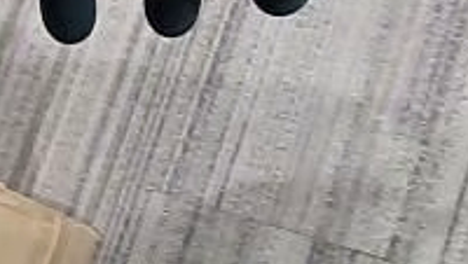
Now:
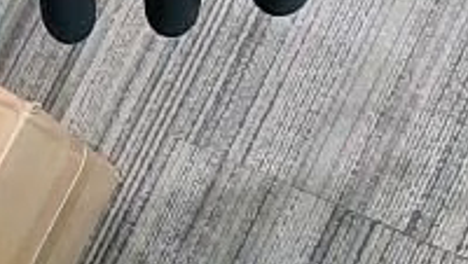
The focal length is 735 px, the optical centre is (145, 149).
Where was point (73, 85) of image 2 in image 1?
[41, 148]
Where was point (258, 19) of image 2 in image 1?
[216, 63]
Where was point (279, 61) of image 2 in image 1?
[240, 103]
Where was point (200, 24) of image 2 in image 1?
[159, 74]
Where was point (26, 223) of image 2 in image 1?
out of view
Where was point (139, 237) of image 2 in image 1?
out of view
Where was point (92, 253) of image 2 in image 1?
out of view
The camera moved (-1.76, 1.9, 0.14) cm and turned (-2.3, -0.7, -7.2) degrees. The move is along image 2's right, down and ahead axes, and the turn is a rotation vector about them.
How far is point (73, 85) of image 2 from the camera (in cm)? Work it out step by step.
Match in image 1: (41, 148)
Lens distortion: small
With the camera's turn undone = (41, 148) rotated by (2.3, 0.7, 7.2) degrees = (53, 106)
Disparity in y = 106 - 85 = 21 px
Pixels from centre = 106 - 149 = -43 px
Depth = (focal length · move down - pixels from centre · move ahead) / disparity = (735 · 1.9 - (-43) · 0.14) / 21 = (1396.5 - (-6.02)) / 21 = 1402.52 / 21 = 66.8 cm
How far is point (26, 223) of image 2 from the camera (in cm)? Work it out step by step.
Match in image 1: out of view, so can't triangulate
Depth by eye ≈ 50.6 cm
